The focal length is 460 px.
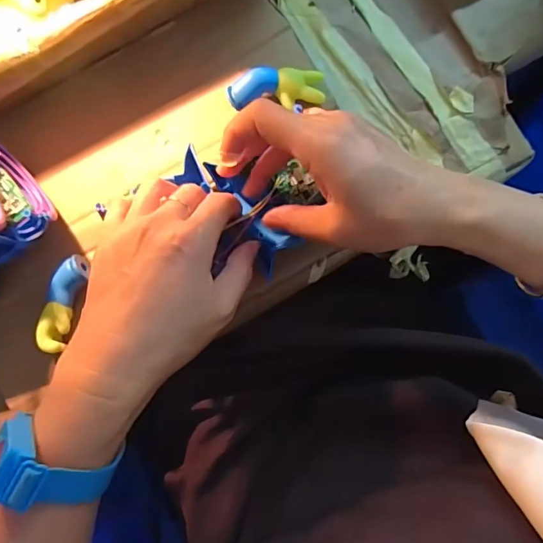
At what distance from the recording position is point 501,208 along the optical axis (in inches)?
9.48

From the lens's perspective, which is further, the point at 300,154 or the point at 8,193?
the point at 8,193

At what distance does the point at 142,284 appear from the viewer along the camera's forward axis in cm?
24.4

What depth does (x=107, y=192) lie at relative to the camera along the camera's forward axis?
364 millimetres

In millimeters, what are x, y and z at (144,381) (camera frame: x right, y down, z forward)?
(-65, 56, 239)

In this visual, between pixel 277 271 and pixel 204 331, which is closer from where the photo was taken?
pixel 204 331

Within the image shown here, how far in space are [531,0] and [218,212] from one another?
0.302 meters

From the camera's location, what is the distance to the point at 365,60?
1.190ft

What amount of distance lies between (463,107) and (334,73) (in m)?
0.103

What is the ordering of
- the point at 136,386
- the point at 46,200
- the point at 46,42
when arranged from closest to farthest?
the point at 136,386 < the point at 46,42 < the point at 46,200

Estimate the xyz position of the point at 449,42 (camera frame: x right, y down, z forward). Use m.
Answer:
(0.138, -0.178, 0.355)

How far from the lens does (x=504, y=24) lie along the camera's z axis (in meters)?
0.350

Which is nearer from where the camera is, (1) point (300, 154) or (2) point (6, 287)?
(1) point (300, 154)

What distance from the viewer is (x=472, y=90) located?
347mm

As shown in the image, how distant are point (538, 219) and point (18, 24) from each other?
1.192 feet

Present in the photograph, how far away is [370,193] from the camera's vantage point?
0.241 m

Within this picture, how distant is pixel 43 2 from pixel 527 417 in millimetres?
467

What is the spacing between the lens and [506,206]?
0.796ft

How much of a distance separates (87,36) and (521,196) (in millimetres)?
303

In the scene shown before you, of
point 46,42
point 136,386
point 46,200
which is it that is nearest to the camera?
point 136,386

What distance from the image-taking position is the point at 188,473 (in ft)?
1.237

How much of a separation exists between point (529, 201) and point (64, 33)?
31.7cm

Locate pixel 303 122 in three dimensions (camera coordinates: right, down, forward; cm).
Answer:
(1.7, -7.9, 24.6)
